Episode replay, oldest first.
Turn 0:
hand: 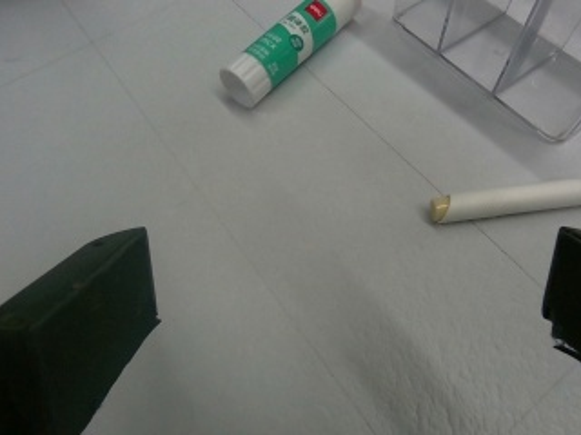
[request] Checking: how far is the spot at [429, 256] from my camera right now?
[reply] 0.172 metres
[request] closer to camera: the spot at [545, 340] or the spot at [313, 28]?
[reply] The spot at [545, 340]
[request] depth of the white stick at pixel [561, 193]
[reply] 0.169 metres
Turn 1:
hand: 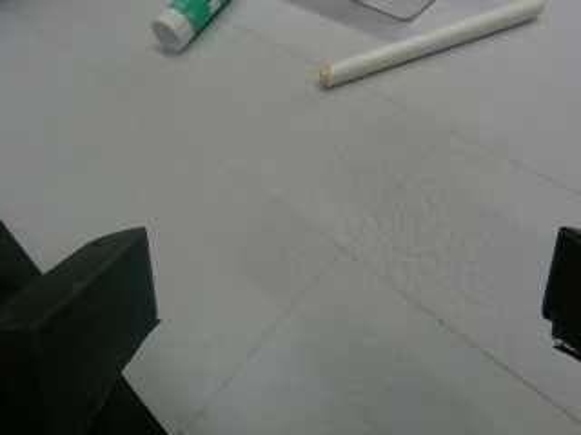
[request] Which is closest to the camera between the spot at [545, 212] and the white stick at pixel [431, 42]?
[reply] The spot at [545, 212]
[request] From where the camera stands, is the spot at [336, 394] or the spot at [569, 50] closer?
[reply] The spot at [336, 394]
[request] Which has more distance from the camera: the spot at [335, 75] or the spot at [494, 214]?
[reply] The spot at [335, 75]
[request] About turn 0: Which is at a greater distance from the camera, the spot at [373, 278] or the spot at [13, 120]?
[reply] The spot at [13, 120]
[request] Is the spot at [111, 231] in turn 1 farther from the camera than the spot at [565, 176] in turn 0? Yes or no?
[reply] Yes
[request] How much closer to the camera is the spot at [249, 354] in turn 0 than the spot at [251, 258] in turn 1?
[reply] 0.036 metres
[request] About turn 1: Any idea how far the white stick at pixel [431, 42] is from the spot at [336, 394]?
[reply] 0.207 metres
